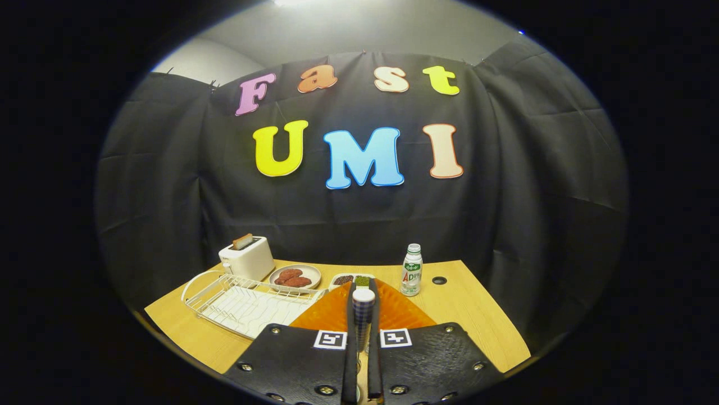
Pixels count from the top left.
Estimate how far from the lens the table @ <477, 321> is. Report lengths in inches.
13 in
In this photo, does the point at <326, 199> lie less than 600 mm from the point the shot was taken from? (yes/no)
no
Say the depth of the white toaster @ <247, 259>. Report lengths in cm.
53 cm
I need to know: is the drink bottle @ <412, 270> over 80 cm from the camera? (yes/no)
no
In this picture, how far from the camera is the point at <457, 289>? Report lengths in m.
0.51 m
